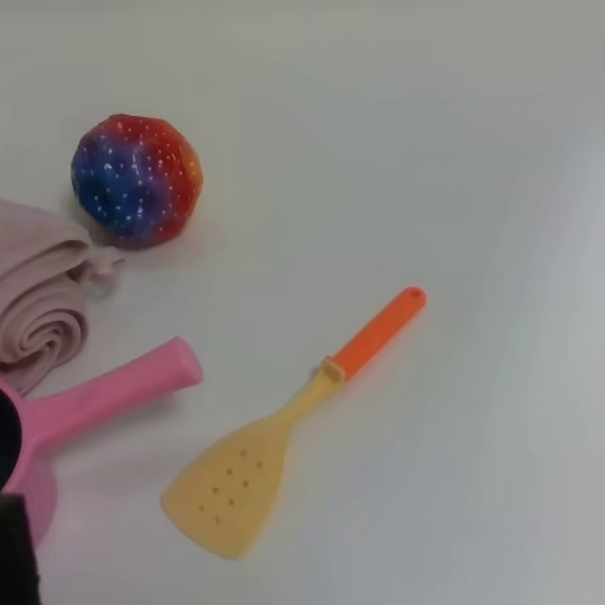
left or right from the gripper to the spatula located at x=282, y=431:
Left.
the spatula located at x=282, y=431 approach depth from the jaw tips:
10.6 inches.
